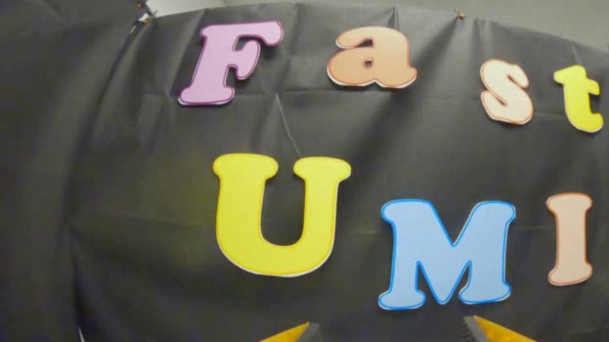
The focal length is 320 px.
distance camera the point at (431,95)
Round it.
~80 cm

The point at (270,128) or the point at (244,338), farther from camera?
The point at (270,128)

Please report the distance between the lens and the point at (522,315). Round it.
~60 cm

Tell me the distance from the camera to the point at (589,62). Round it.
~76 cm

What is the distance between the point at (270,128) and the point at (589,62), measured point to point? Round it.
~122 cm

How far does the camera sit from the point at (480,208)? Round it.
~69 cm

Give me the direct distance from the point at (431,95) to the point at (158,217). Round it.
~84 cm

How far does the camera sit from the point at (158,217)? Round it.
~77 cm

